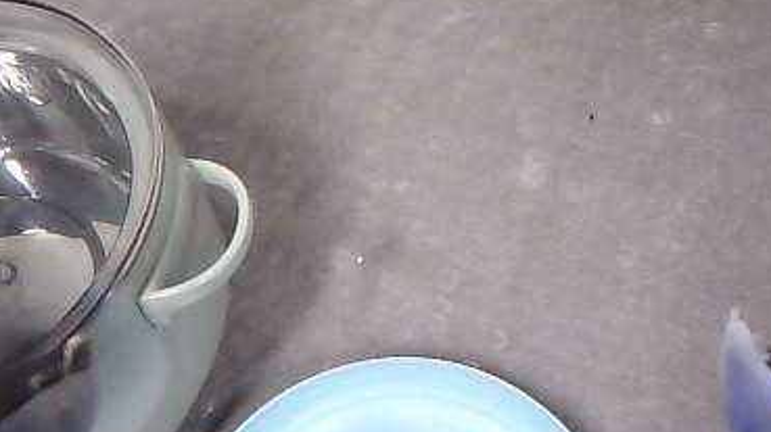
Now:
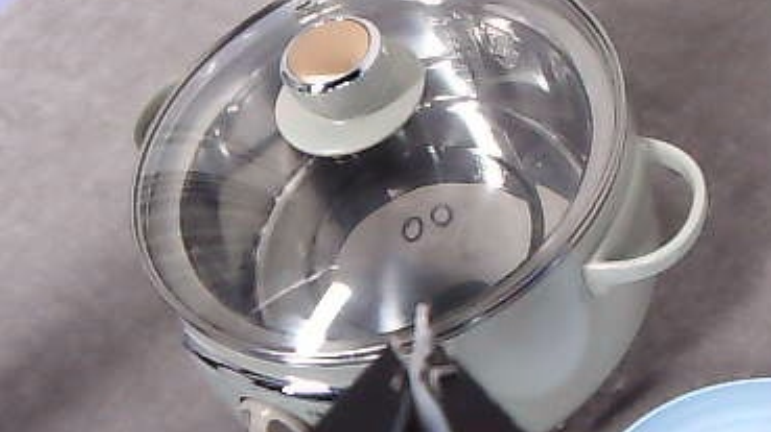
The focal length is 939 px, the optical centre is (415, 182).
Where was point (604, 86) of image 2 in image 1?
[136, 109]
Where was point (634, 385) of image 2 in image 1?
[224, 404]
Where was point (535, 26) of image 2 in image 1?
[49, 54]
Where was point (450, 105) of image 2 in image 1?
out of view
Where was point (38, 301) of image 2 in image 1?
out of view
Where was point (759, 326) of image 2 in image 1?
[332, 319]
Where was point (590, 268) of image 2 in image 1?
[146, 299]
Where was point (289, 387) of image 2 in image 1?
out of view
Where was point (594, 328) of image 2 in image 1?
[167, 358]
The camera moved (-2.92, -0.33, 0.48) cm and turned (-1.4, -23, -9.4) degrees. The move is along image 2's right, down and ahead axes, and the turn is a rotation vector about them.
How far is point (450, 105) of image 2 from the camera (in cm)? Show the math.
Match in image 1: out of view, so can't triangulate
Estimated depth ≈ 52.3 cm
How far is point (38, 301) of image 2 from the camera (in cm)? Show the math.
Match in image 1: out of view, so can't triangulate
Estimated depth ≈ 62.6 cm
